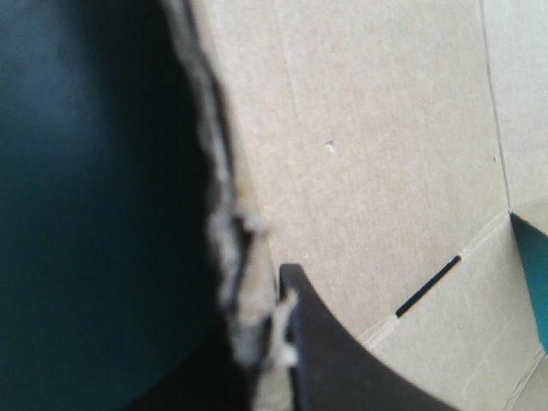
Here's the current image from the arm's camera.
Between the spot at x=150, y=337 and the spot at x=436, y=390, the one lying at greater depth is the spot at x=436, y=390.
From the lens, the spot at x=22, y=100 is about 163 millimeters away.
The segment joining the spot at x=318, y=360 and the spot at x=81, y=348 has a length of 146 millimeters.
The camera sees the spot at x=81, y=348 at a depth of 181 millimeters.
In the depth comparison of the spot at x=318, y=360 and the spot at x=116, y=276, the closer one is the spot at x=318, y=360.
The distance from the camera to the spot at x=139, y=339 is 190 millimeters.
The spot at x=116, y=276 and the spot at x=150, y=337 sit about 32 millimeters from each other.
